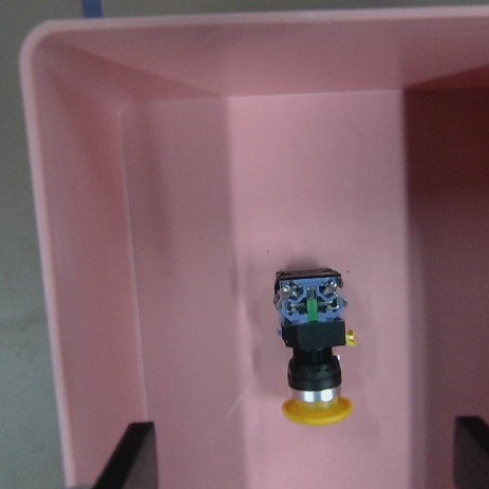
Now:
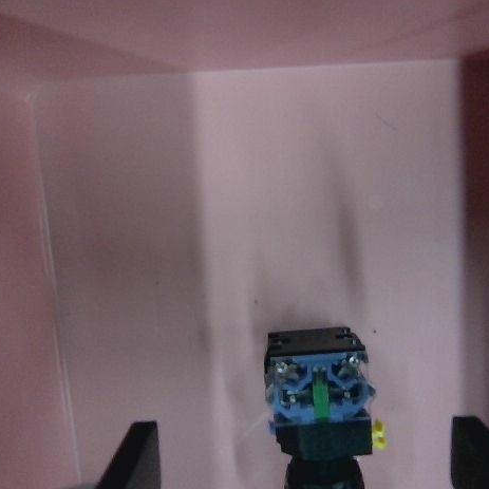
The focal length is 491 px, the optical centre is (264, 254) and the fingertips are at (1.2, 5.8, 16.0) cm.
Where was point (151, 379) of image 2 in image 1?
[195, 306]
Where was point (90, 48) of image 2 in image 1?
[159, 80]
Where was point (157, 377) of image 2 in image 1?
[200, 305]
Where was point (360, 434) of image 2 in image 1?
[338, 331]
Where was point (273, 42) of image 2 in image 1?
[281, 80]
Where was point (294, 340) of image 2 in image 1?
[294, 273]
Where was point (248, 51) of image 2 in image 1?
[266, 85]
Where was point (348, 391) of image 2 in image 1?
[329, 304]
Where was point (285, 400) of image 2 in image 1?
[289, 309]
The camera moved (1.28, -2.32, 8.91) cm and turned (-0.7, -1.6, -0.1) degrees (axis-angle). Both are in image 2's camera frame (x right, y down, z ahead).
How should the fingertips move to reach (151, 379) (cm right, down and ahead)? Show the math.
Same point in image 1: (195, 306)
Lens distortion: small
With the camera's turn undone = (195, 306) rotated by (0.7, 1.6, 0.1) degrees = (209, 300)
Shift in y = 300 - 379 = -79 px
Pixels from centre = 300 - 254 = 46 px
Depth = (focal length × move down - pixels from centre × move ahead) / shift = (491 × (-2.32) - 46 × 8.91) / (-79) = (-1139.12 - 409.86) / (-79) = -1548.98 / (-79) = 19.6 cm
Right of the camera = (x - centre x) × depth / focal length = (151 - 264) × 19.6 / 491 = -4.5 cm
Down from the camera = (y - centre y) × depth / focal length = (379 - 254) × 19.6 / 491 = 5.0 cm
From the fingertips = (right, down, depth) - fingertips = (-4.5, 5.0, 19.6) - (1.2, 5.8, 16.0) = (-5.7, -0.8, 3.6) cm
Would closing now pinch that exact spot? no
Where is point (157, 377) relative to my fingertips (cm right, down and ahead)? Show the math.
Same point in image 1: (200, 305)
Lens distortion: small
With the camera's turn undone = (200, 305) rotated by (0.7, 1.6, 0.1) degrees = (214, 299)
Shift in y = 299 - 377 = -78 px
Pixels from centre = 299 - 254 = 45 px
Depth = (focal length × move down - pixels from centre × move ahead) / shift = (491 × (-2.32) - 45 × 8.91) / (-78) = (-1139.12 - 400.95) / (-78) = -1540.07 / (-78) = 19.7 cm
Right of the camera = (x - centre x) × depth / focal length = (157 - 264) × 19.7 / 491 = -4.3 cm
Down from the camera = (y - centre y) × depth / focal length = (377 - 254) × 19.7 / 491 = 4.9 cm
From the fingertips = (right, down, depth) - fingertips = (-4.3, 4.9, 19.7) - (1.2, 5.8, 16.0) = (-5.5, -0.9, 3.7) cm
Would closing now pinch that exact spot? no
